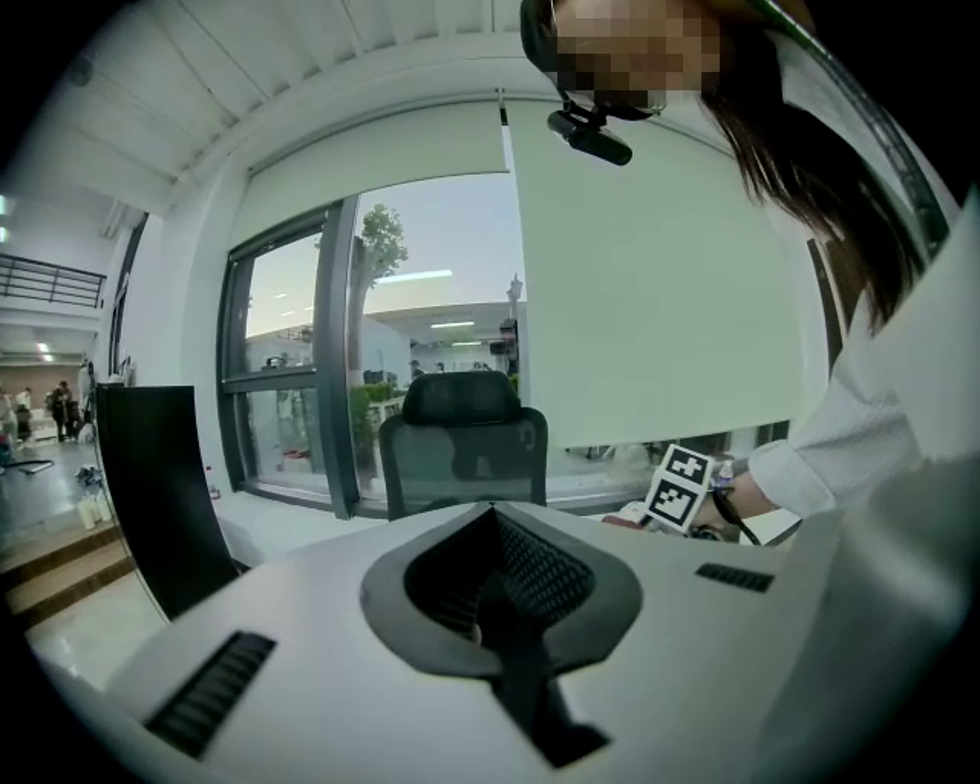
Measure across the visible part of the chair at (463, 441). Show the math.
True size ≈ 51.7 cm
Endpoints: (381, 450), (547, 433)
Size in pixels = √((547 - 381)² + (450 - 433)²) = 167 px
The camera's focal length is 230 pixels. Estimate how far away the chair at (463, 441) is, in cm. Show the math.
Distance = focal length × true size / size in pixels = 230 × 51.7 / 167 = 71.2 cm
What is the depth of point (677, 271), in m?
0.757
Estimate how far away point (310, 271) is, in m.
0.937
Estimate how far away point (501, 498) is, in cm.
62.0
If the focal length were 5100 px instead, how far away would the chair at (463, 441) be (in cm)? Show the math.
Distance = focal length × true size / size in pixels = 5100 × 51.7 / 167 = 1578.9 cm
